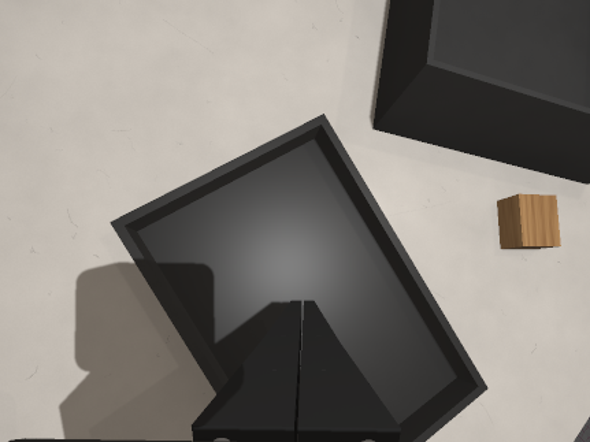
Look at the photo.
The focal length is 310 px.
How much should the claw move across and up or down to aim at pixel <152, 189>? In cm, please. Return JSON. Use signs: + is left and up.
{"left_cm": 9.2, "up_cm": 5.6}
sideways move needed to align with the bin near <550, 37>? In cm, please. Return JSON. Count left as positive.
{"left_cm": -20.2}
Gripper pointing at the tray near <300, 251> with under 4 cm of offset from its axis? Return JSON.
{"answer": true}
What's the depth to the block? In cm, please. Return JSON.
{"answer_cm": 21.8}
how far ahead of the gripper tips is the tray near <300, 251> along its axis
In cm, please. Return JSON.
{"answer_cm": 5.2}
Would lining up on the block mean heading right? Return JSON.
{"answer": true}
